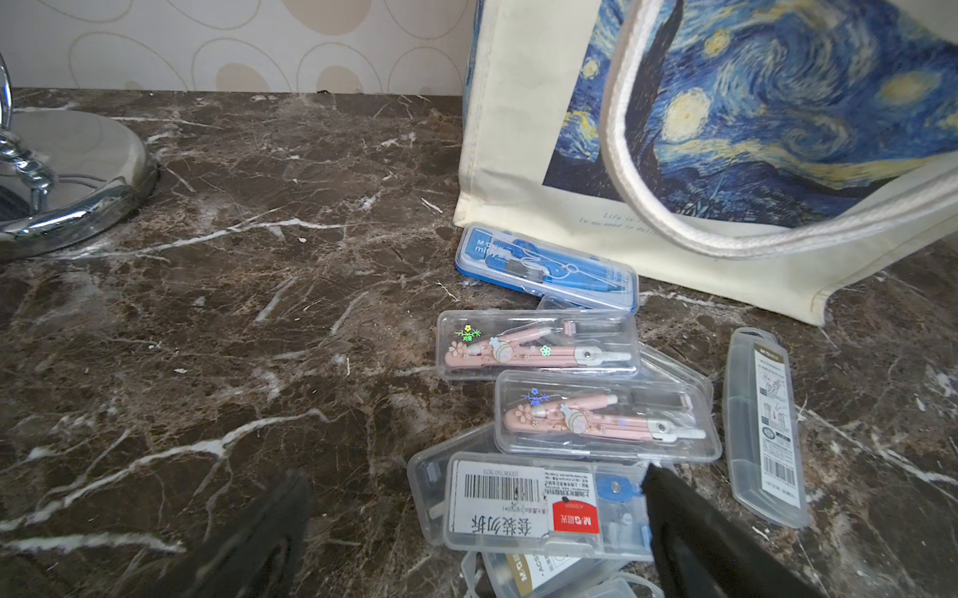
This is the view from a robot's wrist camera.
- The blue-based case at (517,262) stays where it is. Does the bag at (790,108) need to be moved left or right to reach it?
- Left.
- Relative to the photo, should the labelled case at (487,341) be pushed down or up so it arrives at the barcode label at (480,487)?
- Down.
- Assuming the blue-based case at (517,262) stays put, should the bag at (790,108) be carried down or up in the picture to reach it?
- Down.
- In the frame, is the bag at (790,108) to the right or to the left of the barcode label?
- Right.
